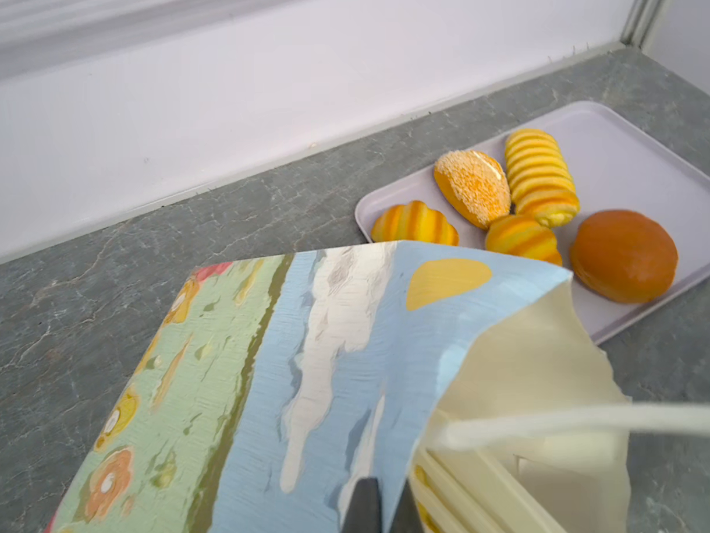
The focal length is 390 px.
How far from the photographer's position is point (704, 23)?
21.72 inches

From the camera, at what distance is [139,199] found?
539 mm

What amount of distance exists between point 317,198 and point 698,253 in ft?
1.407

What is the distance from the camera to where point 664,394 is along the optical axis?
326 mm

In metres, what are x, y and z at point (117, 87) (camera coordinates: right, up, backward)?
(-0.263, 0.186, -0.456)

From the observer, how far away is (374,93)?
570 millimetres

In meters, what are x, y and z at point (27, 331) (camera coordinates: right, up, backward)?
(-0.354, -0.067, -0.442)

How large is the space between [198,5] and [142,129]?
15.1 centimetres

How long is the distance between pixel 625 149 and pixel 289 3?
1.459 ft

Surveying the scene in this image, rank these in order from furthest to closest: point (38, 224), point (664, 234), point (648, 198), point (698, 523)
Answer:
point (38, 224) > point (648, 198) > point (664, 234) > point (698, 523)

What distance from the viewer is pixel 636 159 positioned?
479 millimetres

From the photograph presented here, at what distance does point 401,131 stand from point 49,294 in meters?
0.476

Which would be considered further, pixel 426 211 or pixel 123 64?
pixel 123 64

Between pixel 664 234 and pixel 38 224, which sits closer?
pixel 664 234

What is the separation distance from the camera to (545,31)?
60.6 centimetres

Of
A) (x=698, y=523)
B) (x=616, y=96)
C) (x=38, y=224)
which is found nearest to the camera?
(x=698, y=523)

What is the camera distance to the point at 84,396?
39.1cm

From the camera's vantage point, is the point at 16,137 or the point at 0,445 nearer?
the point at 0,445

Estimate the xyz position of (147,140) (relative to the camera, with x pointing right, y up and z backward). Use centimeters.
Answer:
(-25.6, 14.5, -50.5)

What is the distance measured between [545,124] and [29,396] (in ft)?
2.186

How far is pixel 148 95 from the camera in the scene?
1.549 ft

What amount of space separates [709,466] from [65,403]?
0.567 meters

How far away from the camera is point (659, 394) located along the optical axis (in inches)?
12.84
